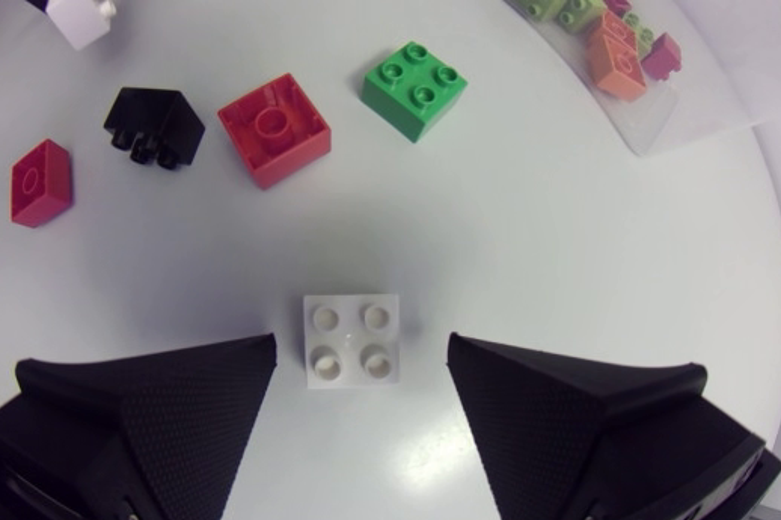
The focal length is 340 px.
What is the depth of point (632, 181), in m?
0.155
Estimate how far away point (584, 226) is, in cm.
14.6
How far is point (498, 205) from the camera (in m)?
0.142
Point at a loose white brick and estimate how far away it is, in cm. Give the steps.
Location: (352, 339)
Endpoints: (352, 294), (352, 388)
Span in the image = 388 - 294 = 94 px
Real span ~ 3.1 cm
Distance from the camera = focal length * real span / span in the image = 340 * 3.1 / 94 = 11.2 cm
